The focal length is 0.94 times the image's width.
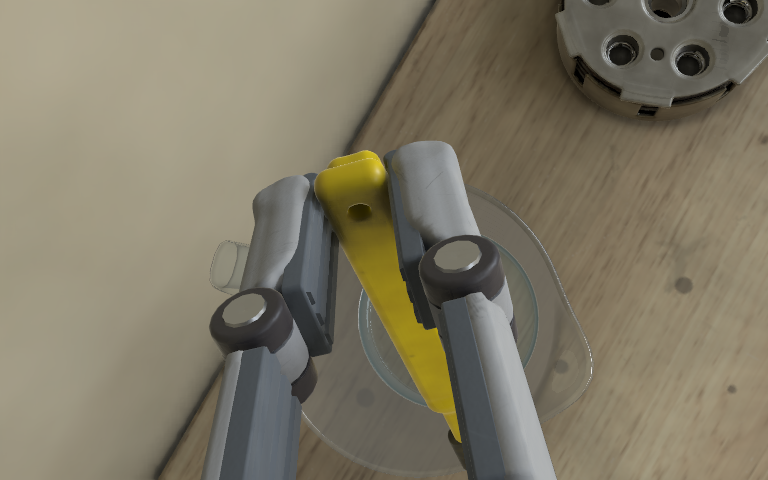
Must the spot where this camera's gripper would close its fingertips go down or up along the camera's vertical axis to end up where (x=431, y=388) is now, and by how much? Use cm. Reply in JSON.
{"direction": "down", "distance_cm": 4.0}

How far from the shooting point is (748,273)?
401 millimetres

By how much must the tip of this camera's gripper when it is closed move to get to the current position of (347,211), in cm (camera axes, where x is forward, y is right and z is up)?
(0.5, -0.3, 0.5)

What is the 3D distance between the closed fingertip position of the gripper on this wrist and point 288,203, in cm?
1.5

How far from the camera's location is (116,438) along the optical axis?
38.0 cm

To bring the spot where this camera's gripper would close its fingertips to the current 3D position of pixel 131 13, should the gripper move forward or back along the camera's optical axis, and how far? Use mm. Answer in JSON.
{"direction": "forward", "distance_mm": 93}

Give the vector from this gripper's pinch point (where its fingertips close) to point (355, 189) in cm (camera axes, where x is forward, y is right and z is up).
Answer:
(0.0, -0.1, 0.9)

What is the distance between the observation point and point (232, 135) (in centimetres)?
31.9

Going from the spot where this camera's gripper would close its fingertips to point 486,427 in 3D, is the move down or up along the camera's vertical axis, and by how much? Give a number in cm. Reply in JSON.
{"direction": "down", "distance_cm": 2.0}

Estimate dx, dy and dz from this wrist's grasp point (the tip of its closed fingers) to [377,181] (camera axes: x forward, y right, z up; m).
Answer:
(0.000, 0.003, 0.011)

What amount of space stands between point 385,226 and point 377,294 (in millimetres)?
24

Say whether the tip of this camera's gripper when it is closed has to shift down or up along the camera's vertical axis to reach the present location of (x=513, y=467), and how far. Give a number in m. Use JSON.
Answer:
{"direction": "down", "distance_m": 0.023}

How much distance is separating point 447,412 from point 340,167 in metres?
0.10

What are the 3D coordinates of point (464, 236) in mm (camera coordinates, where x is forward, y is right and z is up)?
(107, 12, 1)

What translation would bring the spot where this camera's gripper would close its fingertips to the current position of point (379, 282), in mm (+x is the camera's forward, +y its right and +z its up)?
(24, 3, -9)

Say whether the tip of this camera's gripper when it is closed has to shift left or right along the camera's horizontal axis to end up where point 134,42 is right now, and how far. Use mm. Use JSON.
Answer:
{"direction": "left", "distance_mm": 76}

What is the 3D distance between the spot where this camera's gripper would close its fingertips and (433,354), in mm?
62

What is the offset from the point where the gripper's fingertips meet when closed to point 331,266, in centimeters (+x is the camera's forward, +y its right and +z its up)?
(0.2, -0.6, -0.5)

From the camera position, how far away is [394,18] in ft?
1.36
